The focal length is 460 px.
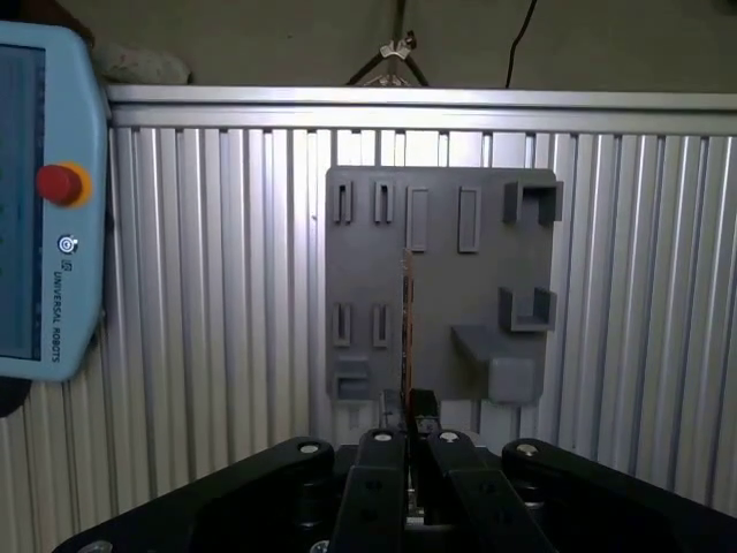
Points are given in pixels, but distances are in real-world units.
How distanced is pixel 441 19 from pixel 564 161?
35.35 inches

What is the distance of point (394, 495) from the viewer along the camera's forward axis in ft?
0.285

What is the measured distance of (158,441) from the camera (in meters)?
0.439

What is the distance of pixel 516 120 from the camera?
0.408m

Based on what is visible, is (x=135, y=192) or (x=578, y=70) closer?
(x=135, y=192)

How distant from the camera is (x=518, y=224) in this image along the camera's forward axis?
411 millimetres

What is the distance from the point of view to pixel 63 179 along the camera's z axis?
0.351 m

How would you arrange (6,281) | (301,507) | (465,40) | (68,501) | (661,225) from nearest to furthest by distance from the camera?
1. (301,507)
2. (6,281)
3. (661,225)
4. (68,501)
5. (465,40)

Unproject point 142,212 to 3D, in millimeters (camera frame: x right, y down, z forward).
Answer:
(-209, -63, 416)

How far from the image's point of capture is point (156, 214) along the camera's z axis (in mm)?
415

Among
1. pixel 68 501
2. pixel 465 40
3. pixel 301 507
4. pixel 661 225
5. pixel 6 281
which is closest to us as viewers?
pixel 301 507

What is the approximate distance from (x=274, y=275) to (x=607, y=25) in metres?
1.175

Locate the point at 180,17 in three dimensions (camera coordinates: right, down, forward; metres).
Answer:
(-0.474, -0.661, 1.130)

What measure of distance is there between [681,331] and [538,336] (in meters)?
0.139

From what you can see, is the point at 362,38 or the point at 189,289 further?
the point at 362,38

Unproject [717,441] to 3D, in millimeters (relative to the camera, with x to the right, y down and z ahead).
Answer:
(342, 157, 442)

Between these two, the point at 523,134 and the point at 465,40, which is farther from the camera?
the point at 465,40

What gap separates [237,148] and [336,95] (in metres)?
0.101

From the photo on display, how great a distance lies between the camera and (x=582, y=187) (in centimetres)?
41.4

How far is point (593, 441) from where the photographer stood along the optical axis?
0.444 m

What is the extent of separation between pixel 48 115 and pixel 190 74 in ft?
2.956

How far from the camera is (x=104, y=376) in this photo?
1.419 feet

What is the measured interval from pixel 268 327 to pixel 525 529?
375mm
